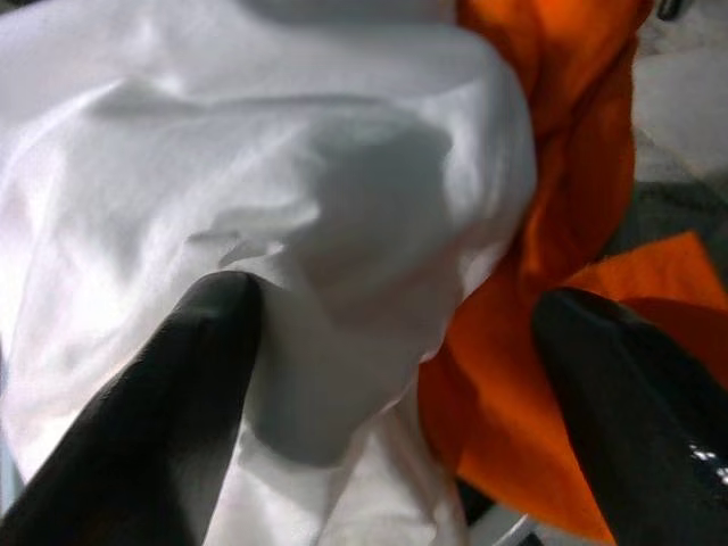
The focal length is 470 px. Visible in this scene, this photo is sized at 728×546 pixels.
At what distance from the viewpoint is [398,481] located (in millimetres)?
107

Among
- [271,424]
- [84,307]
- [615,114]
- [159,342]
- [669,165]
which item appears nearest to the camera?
[159,342]

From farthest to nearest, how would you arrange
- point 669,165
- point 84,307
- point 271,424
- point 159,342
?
point 669,165
point 84,307
point 271,424
point 159,342

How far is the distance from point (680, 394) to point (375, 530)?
0.08m

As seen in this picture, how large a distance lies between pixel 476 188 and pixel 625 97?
0.239 ft

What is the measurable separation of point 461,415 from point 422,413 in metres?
0.01

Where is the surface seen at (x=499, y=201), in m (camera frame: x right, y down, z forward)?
(0.040, -0.020, 0.135)

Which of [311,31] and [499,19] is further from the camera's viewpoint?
[499,19]

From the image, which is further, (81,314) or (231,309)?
(81,314)

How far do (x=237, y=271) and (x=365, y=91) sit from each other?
6.7 cm

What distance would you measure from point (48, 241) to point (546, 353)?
12.1 centimetres

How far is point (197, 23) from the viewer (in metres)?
0.13

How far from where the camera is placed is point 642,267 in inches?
4.32

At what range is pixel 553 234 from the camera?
5.71 inches

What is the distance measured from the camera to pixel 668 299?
10.4 centimetres

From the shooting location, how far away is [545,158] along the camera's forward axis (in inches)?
6.08

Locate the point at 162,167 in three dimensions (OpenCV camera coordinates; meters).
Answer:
(-0.050, -0.025, 0.114)

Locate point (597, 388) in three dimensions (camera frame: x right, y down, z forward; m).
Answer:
(0.039, 0.020, 0.075)

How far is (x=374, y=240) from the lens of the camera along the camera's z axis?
0.11m

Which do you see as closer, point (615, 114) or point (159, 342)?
point (159, 342)

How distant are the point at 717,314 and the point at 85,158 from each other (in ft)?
0.50

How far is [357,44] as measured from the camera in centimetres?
13.3

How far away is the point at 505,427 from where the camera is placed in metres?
0.12
